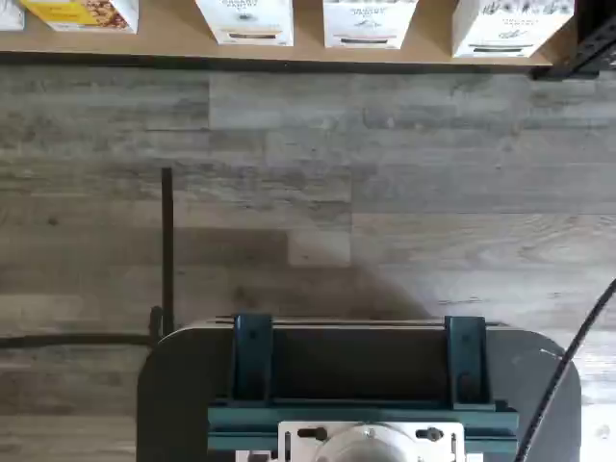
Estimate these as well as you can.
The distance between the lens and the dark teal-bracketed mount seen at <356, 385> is 0.643 meters.
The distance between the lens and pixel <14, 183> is 1.010 meters.
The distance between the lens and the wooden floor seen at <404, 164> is 0.989 meters.
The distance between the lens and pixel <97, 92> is 1.000 meters.
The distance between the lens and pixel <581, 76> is 0.969 meters.
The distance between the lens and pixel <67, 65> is 0.999 meters.
